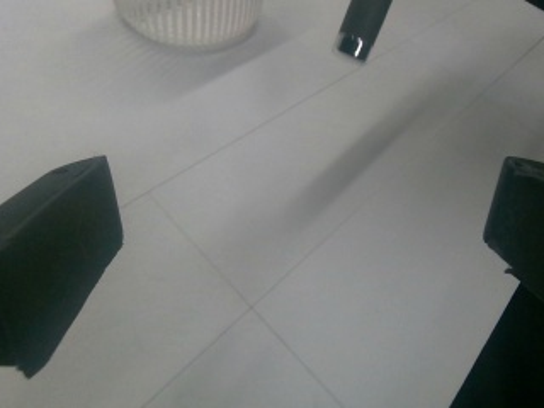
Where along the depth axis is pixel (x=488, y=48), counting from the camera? 15.7 inches
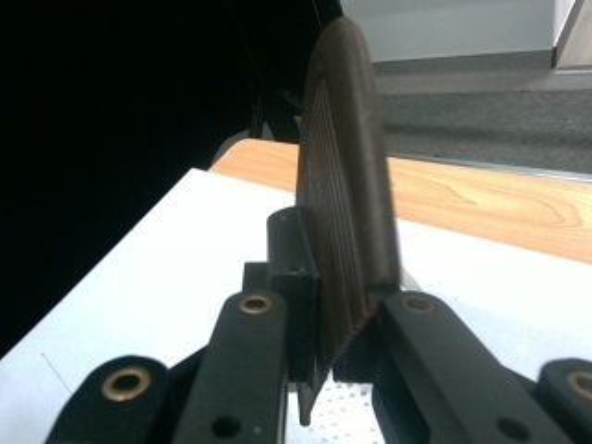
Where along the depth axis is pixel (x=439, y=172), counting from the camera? 16.9 inches
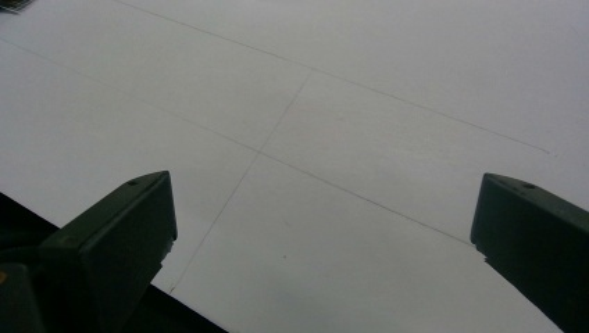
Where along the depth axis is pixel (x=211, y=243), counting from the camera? 7.6 inches
